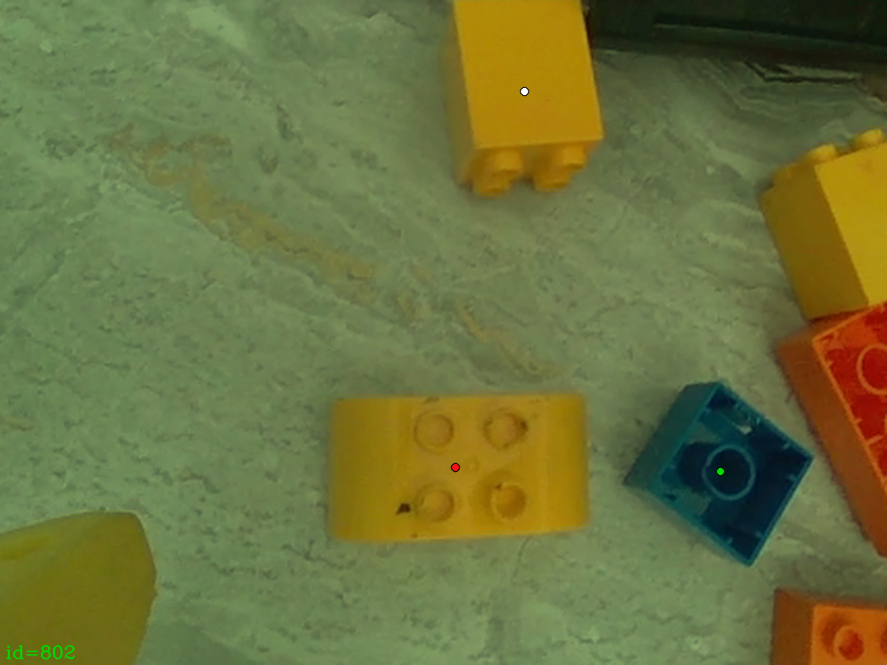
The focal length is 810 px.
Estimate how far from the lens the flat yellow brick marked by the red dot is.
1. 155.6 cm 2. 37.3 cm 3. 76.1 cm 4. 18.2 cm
4
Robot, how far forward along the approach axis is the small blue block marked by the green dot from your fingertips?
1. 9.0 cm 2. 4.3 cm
1
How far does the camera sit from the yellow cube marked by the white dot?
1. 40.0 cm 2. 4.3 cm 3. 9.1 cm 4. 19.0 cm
4
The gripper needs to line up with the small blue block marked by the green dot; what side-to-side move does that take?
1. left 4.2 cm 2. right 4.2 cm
2
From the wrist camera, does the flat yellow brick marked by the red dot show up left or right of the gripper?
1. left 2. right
1
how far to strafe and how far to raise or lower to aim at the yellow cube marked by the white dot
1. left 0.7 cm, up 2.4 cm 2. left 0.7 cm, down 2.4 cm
1
